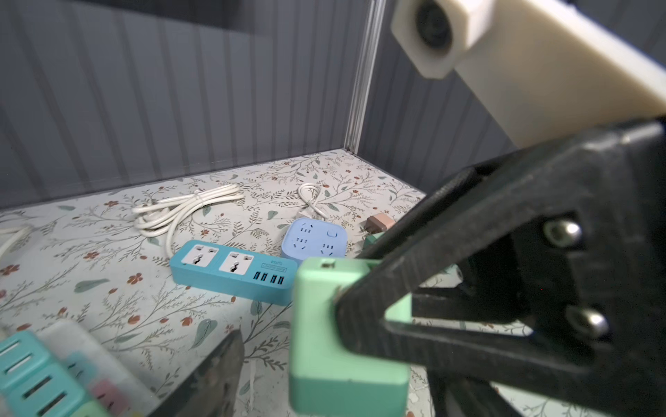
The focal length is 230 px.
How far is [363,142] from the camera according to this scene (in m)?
0.85

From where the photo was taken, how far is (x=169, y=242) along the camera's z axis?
34.3 centimetres

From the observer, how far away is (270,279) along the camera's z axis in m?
0.30

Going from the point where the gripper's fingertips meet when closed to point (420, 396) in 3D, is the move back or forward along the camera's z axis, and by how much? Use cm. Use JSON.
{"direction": "forward", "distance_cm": 15.0}

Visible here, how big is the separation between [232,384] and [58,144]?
559 mm

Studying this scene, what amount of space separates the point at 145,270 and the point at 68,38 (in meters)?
0.36

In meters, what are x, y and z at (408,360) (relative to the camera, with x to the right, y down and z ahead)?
(0.022, 0.041, 0.067)

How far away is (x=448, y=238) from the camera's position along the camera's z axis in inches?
2.46

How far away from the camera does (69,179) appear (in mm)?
428

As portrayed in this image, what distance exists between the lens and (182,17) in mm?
428

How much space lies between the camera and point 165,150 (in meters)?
0.51

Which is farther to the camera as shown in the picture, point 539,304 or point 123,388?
point 123,388

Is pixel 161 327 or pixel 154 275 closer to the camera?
pixel 161 327

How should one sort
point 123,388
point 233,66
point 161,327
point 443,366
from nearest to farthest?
point 443,366 → point 123,388 → point 161,327 → point 233,66

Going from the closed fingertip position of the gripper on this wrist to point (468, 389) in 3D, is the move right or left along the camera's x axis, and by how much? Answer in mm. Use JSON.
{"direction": "right", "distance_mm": 38}

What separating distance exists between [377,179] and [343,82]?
0.32 m

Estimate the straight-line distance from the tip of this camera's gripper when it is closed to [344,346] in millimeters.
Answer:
26

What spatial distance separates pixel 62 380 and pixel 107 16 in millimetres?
482

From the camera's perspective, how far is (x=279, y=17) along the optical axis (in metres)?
0.53

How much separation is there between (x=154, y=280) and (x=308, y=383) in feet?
1.07

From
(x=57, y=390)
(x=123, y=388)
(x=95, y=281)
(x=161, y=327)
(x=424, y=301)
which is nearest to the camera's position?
(x=424, y=301)

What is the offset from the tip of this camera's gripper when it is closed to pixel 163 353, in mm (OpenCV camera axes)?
(-175, 89, 147)

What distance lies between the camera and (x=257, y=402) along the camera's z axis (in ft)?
0.72

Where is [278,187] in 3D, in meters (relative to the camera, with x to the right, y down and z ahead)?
(-0.127, -0.047, 0.544)

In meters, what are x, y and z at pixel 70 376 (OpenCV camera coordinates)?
(-0.176, 0.104, 0.156)

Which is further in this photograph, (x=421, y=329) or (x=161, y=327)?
(x=161, y=327)

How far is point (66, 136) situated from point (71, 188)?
9.2cm
